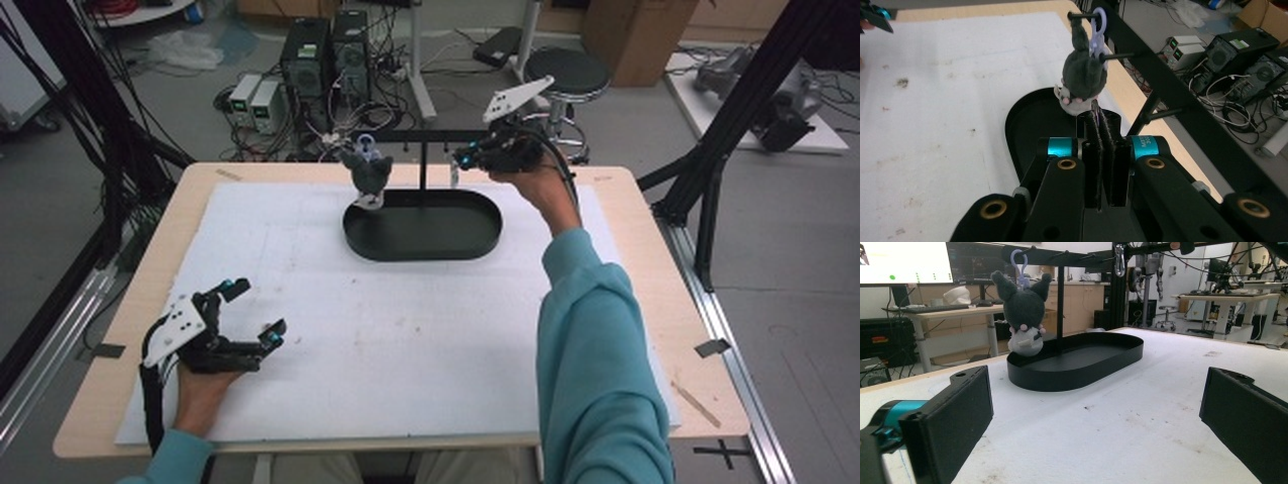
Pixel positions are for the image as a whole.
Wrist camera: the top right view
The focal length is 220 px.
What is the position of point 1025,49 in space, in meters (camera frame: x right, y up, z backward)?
(-0.100, 0.150, -0.457)

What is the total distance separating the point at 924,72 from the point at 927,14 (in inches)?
7.97

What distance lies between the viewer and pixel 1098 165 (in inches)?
3.06

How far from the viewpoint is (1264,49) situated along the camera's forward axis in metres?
1.210

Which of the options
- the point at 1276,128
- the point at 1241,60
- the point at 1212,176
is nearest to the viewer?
the point at 1212,176

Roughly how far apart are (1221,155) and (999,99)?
0.323 m

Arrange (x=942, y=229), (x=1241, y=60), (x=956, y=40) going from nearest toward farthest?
1. (x=942, y=229)
2. (x=956, y=40)
3. (x=1241, y=60)

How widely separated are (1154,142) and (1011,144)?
0.264 m

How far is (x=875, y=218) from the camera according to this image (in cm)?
24.9

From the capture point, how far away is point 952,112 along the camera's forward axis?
343mm

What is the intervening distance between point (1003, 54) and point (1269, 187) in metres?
0.434

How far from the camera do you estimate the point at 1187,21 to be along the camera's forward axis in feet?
6.497

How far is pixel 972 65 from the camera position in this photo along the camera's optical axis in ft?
1.333

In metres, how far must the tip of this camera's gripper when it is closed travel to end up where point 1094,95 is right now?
0.178

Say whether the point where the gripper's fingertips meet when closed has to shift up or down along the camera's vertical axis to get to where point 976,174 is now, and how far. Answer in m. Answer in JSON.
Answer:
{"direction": "down", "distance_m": 0.066}

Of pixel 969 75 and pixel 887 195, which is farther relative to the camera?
pixel 969 75

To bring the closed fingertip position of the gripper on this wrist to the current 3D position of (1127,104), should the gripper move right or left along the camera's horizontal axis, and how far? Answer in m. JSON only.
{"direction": "right", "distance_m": 0.095}

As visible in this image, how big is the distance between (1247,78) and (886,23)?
1.655 meters

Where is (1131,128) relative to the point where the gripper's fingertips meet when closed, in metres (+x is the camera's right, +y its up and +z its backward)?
(0.059, -0.003, -0.143)

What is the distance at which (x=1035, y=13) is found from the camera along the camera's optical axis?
0.539 metres

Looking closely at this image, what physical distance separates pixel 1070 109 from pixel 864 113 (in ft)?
0.992

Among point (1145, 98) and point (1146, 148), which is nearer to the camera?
point (1146, 148)

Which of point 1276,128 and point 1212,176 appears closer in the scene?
point 1212,176

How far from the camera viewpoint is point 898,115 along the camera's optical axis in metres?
0.326

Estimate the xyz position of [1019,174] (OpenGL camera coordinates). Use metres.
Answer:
(-0.074, -0.071, -0.294)

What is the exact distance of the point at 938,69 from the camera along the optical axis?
0.390 metres

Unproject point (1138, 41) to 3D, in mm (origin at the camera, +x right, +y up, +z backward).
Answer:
(57, 69, -191)
